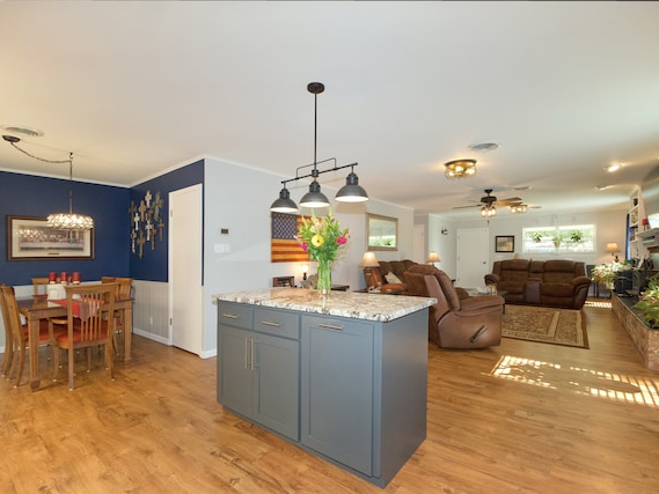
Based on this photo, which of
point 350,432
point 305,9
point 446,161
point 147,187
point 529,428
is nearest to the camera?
point 305,9

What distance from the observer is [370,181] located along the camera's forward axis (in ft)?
17.2

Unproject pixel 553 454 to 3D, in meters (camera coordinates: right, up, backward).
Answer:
(1.38, -1.28, -2.02)

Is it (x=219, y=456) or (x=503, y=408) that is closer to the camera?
(x=219, y=456)

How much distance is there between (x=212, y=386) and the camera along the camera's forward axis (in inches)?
122

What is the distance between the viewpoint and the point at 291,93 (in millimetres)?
2350

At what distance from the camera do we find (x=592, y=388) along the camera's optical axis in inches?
117

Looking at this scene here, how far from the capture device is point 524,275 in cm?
816

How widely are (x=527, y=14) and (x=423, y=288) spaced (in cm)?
289

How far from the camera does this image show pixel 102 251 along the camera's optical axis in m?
5.17

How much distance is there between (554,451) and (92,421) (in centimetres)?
319

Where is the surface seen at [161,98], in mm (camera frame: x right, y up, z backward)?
(-1239, 1093, -2433)

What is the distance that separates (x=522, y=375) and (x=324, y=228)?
2.58m

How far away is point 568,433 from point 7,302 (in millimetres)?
4925

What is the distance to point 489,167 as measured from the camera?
4.34 meters

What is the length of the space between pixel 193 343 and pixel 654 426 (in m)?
4.38

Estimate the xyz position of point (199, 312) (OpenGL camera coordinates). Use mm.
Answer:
(-1573, -803, -3997)

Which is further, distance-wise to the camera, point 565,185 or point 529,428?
point 565,185

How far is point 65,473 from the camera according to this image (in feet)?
6.17

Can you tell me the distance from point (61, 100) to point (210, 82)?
48.0 inches

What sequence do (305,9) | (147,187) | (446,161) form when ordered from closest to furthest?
(305,9) → (446,161) → (147,187)

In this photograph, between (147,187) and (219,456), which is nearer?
(219,456)

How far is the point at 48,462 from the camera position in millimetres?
1982
